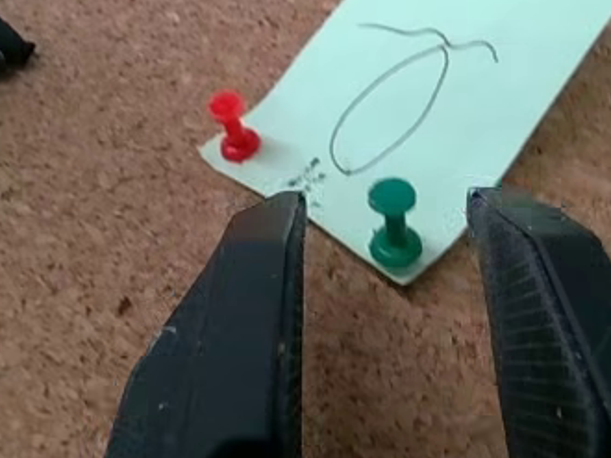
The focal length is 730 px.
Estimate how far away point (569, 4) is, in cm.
12.6
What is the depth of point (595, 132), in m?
0.130
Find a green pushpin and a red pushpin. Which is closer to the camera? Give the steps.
Green pushpin: pixel (391, 221), depth ~ 10.8 cm
Red pushpin: pixel (230, 123), depth ~ 12.9 cm
Depths: 10.8 < 12.9
Closer to the camera: green pushpin
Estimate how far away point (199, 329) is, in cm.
6.9
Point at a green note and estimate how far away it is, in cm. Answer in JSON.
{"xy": [445, 86], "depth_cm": 12.9}
